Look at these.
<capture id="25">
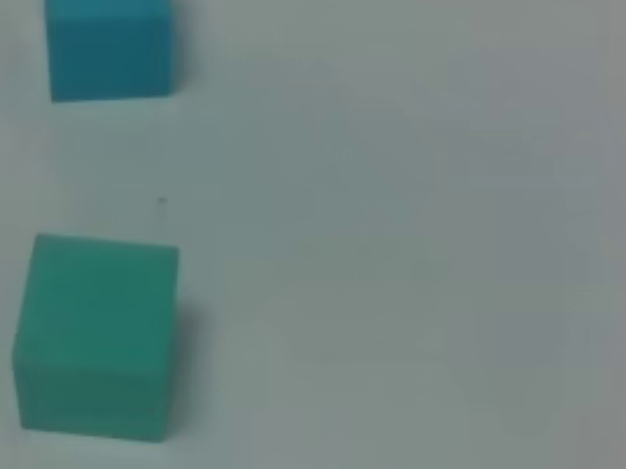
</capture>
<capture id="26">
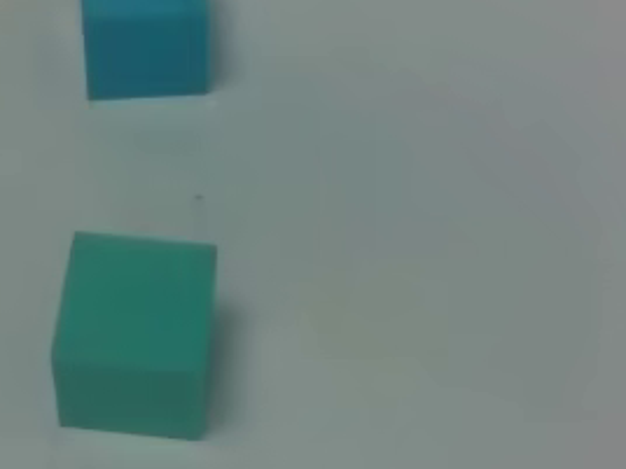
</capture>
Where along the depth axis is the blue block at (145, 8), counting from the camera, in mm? 429
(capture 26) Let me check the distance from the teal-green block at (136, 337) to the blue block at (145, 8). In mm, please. 120
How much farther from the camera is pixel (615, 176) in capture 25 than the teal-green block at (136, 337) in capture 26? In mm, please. 102
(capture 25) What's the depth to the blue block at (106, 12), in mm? 427
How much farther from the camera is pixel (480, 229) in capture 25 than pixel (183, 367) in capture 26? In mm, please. 86
